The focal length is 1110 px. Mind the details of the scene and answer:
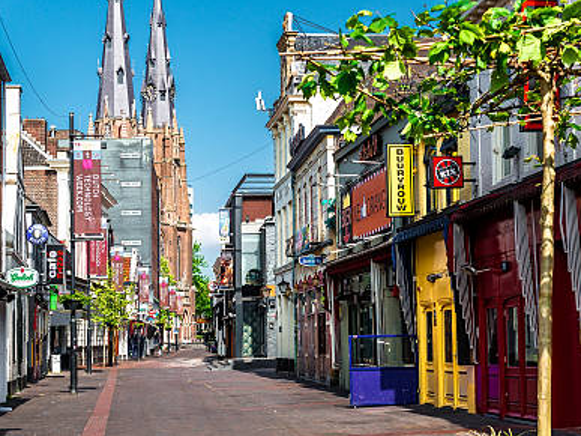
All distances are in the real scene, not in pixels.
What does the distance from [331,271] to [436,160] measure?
13598 millimetres

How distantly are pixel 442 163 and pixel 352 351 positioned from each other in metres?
12.0

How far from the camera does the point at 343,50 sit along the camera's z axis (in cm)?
739

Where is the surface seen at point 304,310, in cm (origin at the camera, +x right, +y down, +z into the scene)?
(55, 375, 4508)

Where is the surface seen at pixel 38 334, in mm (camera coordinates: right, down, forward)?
(-10973, 5071, 49037)

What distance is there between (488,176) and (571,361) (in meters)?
5.03

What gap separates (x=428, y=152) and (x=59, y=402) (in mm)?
13270

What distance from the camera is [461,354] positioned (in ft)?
77.8

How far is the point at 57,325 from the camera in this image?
183 ft

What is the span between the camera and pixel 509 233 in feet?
69.1

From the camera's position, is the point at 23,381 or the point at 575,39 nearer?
the point at 575,39

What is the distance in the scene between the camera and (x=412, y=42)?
272 inches

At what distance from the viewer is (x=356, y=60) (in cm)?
738

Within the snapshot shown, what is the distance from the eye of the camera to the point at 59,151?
6735cm

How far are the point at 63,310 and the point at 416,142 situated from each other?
4882 centimetres

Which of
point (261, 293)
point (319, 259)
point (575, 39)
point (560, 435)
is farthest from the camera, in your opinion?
point (261, 293)

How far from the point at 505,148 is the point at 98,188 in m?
42.2

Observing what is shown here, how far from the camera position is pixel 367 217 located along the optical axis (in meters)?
31.5

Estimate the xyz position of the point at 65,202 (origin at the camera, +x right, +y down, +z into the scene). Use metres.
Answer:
(-11.60, -0.81, 57.94)

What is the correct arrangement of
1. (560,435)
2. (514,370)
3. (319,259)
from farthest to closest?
(319,259), (514,370), (560,435)

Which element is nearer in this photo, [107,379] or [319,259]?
[319,259]

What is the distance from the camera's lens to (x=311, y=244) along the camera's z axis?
136 ft

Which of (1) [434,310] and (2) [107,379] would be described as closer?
(1) [434,310]
